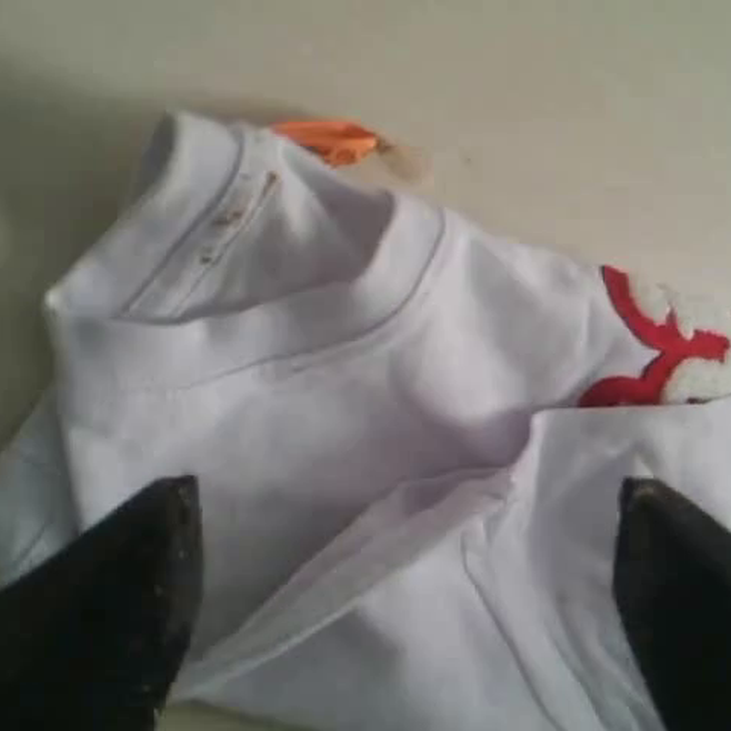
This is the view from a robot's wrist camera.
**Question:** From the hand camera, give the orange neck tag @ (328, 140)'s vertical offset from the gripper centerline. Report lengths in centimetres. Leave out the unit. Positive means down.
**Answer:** -4.6

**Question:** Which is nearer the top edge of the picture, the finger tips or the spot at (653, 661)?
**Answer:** the finger tips

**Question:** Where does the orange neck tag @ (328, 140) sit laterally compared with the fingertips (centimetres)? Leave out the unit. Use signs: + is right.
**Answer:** -2.6

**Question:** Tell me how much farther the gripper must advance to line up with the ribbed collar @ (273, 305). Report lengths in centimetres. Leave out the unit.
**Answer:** 10.6

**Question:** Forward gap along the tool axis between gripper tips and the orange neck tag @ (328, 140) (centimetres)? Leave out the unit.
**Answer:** 14.0

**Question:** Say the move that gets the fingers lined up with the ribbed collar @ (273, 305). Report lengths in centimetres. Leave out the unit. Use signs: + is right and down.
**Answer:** [-4.1, -0.3]

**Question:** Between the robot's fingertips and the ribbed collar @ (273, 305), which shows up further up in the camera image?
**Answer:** the ribbed collar @ (273, 305)

